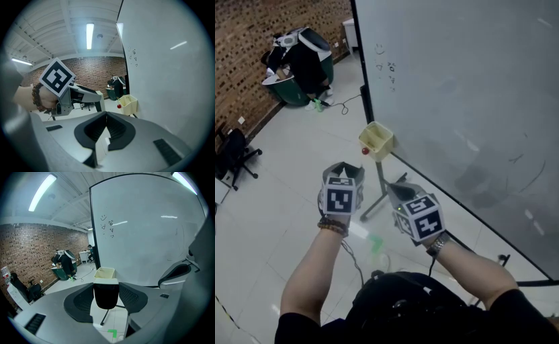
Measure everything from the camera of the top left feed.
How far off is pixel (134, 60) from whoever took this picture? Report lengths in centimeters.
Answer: Approximately 28 centimeters.
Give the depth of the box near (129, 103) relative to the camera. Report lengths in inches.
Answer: 11 inches.
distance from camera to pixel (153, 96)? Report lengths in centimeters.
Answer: 17 centimeters or so.
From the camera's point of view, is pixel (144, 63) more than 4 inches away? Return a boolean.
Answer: true
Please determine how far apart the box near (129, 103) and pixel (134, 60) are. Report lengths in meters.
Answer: My estimate is 0.27 meters.
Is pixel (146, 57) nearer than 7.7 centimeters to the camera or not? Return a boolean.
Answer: false
